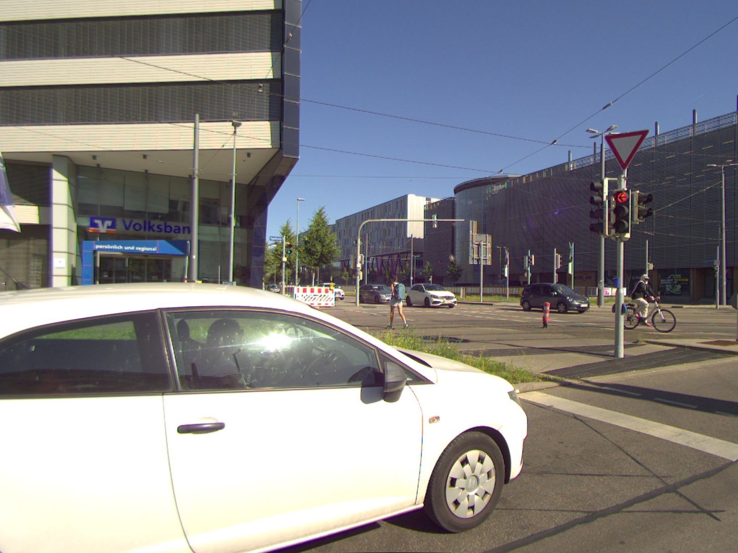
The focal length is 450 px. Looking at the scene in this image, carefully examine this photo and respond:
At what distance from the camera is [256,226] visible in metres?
32.0

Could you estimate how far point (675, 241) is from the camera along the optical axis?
2392 inches

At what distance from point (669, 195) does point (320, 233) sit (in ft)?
203

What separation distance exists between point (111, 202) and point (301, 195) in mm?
14439

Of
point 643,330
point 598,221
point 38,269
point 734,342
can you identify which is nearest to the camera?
point 598,221

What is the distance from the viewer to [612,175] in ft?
29.0

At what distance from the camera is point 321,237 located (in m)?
37.1

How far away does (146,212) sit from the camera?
31.8 m

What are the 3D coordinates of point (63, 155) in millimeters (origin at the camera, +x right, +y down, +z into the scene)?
(-17967, -6859, 28205)

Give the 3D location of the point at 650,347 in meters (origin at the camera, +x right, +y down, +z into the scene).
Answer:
(6.00, 1.46, 9.29)

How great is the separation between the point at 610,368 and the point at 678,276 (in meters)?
66.5

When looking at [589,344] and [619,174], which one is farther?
[589,344]

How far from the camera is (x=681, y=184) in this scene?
60.1 metres

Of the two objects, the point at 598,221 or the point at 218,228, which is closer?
the point at 598,221

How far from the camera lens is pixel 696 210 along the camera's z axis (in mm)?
58373

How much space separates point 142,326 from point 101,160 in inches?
1272

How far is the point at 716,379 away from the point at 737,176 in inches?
2515

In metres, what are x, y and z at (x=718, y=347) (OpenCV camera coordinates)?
(7.56, 1.47, 9.32)

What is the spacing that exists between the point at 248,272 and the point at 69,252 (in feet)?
35.0

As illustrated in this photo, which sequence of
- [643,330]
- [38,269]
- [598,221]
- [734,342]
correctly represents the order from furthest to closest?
[38,269]
[643,330]
[734,342]
[598,221]

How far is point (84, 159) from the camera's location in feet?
96.9

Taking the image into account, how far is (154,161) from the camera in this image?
29.7 m

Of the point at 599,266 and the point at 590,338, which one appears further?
the point at 599,266
